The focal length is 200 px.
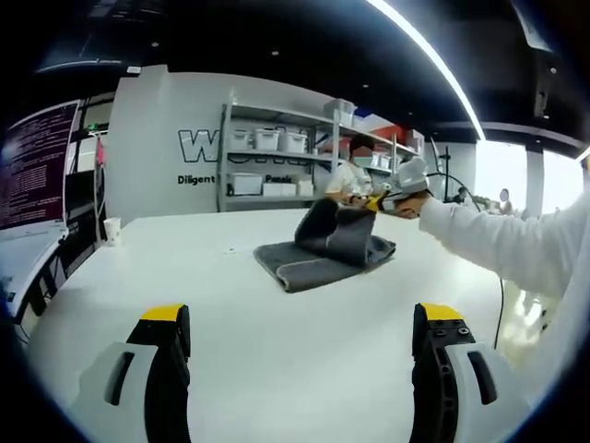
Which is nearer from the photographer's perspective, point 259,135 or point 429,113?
point 259,135

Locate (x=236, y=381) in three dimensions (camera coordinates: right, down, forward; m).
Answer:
(-0.068, 0.174, 0.151)

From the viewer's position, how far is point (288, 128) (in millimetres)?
2891

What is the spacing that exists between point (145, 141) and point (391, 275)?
289.5 centimetres

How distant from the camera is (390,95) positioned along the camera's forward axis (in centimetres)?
297.9

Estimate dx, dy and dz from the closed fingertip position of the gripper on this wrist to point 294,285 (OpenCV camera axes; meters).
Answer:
(-0.006, 0.071, 0.231)

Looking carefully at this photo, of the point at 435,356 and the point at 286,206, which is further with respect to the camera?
the point at 286,206

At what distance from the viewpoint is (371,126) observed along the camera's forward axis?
3.917m

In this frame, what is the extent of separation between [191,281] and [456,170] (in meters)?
6.684

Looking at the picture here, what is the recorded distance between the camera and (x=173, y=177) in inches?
85.98

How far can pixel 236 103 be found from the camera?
186.6cm

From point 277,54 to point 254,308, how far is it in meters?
2.796

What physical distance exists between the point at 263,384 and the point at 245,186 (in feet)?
7.862

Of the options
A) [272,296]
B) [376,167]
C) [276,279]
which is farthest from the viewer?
[376,167]

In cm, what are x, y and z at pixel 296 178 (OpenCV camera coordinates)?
(-4.5, -67.2, 305.7)

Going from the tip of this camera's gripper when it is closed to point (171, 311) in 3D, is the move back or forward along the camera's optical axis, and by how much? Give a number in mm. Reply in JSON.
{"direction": "back", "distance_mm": 34}

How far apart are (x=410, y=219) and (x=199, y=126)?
268.9 cm

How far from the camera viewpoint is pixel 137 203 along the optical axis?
193.2 centimetres

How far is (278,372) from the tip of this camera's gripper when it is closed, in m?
0.132

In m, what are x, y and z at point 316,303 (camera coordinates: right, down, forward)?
(0.030, 0.142, 0.316)

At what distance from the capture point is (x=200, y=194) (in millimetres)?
2428

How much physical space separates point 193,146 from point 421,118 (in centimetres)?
501.3

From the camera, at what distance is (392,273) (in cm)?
42.4

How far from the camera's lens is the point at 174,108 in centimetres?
193.9

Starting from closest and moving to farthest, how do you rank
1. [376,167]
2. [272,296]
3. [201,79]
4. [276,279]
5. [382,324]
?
1. [382,324]
2. [272,296]
3. [276,279]
4. [201,79]
5. [376,167]

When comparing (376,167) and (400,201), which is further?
(376,167)

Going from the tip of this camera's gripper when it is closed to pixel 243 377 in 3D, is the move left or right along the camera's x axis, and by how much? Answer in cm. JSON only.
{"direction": "left", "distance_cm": 5.9}
